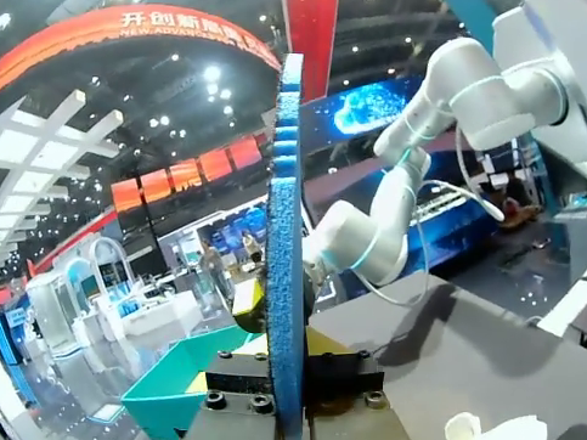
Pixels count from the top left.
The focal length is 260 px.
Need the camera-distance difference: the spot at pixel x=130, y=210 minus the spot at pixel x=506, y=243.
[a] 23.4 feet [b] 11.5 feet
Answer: [b] 11.5 feet
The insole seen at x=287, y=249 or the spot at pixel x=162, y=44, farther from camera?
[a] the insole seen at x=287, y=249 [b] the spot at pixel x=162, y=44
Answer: [b] the spot at pixel x=162, y=44
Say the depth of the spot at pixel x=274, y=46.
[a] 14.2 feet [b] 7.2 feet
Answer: [a] 14.2 feet
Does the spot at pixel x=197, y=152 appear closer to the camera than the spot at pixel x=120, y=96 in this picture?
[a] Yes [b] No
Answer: [b] No
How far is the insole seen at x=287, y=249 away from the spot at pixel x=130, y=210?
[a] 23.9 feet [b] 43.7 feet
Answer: [a] 23.9 feet
